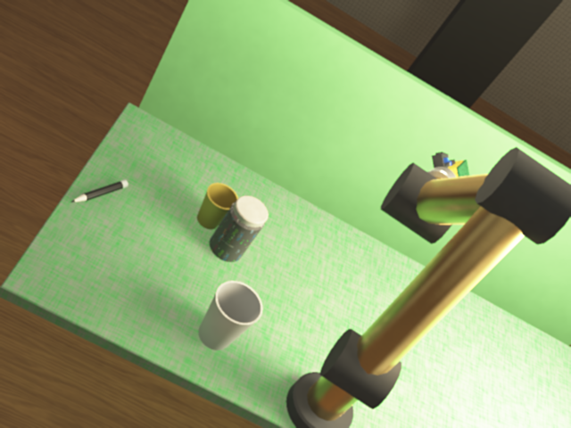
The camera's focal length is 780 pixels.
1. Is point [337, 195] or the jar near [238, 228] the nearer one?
The jar near [238, 228].
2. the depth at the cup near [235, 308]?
Roughly 1.40 meters.
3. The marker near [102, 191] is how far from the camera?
Roughly 1.48 meters.
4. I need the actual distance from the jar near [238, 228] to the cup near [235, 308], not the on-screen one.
Roughly 0.15 meters.
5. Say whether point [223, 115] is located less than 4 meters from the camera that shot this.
Yes.
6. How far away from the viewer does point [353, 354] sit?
Roughly 1.26 meters.
